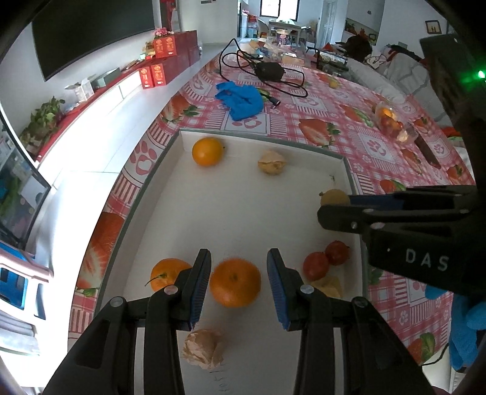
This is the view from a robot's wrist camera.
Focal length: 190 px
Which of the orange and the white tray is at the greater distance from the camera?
The white tray
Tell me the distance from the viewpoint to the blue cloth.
30.3cm
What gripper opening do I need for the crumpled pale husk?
3.0cm
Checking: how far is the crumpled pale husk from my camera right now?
19.7cm
